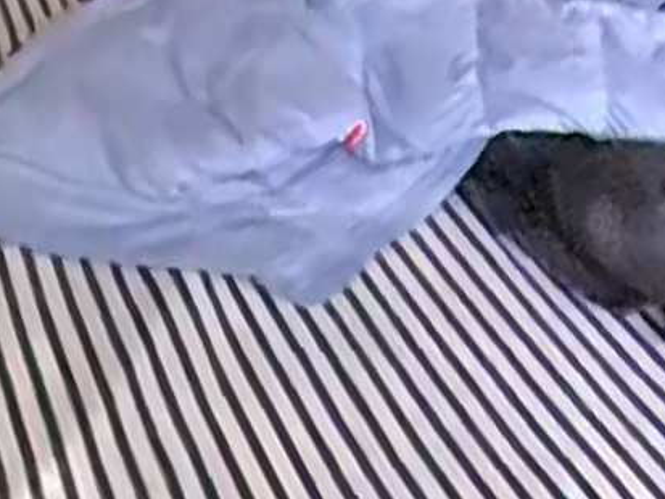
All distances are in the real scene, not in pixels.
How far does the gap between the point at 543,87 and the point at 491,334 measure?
0.219m

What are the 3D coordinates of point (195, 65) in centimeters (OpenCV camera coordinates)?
(-11.4, -15.3, 98.2)

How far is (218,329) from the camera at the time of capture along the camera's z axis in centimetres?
83.0

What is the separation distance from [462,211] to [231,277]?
19.9 centimetres

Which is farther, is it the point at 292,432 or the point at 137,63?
the point at 137,63

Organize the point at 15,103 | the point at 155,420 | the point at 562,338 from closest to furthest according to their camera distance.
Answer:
the point at 155,420, the point at 562,338, the point at 15,103

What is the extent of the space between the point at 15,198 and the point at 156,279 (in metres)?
0.136

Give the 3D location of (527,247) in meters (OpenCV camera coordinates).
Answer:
(0.153, -0.002, 0.920)

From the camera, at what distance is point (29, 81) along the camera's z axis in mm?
956

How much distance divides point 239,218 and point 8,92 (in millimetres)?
217

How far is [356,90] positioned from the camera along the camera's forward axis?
98.1 centimetres

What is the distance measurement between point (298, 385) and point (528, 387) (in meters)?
0.156

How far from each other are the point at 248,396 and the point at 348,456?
8.3 centimetres

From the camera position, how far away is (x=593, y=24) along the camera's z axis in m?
0.958

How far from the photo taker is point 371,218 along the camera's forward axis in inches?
36.79

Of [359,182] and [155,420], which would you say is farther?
[359,182]

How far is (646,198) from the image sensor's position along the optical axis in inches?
34.29

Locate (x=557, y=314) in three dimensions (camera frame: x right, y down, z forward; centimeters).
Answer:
(16.5, 4.8, 86.2)

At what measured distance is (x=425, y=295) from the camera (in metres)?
0.877

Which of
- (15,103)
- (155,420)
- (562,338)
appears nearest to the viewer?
(155,420)

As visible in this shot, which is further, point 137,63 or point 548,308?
point 137,63

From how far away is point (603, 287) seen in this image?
34.72 inches

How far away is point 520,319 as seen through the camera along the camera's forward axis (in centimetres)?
85.9
